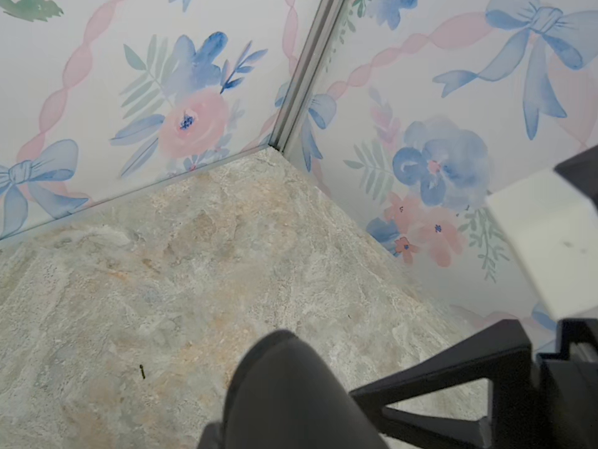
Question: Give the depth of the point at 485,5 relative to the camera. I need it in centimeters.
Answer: 61.0 centimeters

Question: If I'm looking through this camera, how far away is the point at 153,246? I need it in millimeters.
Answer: 561 millimeters

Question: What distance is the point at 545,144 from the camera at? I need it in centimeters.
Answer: 63.2 centimeters

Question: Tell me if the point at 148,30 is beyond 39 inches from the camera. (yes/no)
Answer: No

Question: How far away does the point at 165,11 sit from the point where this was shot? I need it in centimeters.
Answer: 47.9 centimeters

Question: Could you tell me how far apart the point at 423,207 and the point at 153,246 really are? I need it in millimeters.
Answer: 469 millimeters

